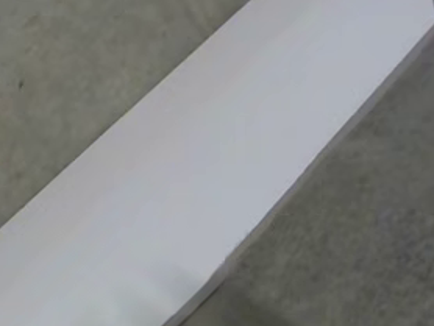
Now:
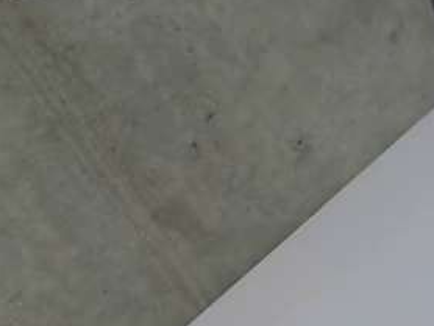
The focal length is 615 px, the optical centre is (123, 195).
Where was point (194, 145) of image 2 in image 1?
out of view
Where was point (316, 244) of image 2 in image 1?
out of view
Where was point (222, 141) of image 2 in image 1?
out of view
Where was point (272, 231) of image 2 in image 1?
out of view
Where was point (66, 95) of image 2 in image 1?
out of view
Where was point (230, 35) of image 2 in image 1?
out of view
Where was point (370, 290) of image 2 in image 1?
out of view
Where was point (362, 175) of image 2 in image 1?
out of view
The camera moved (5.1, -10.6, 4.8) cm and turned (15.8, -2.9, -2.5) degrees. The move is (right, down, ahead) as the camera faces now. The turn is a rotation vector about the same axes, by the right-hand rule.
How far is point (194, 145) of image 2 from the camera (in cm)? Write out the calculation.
Match in image 1: out of view, so can't triangulate
Depth ≈ 68.6 cm
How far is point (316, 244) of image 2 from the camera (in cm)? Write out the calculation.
Match in image 1: out of view, so can't triangulate
Depth ≈ 63.0 cm
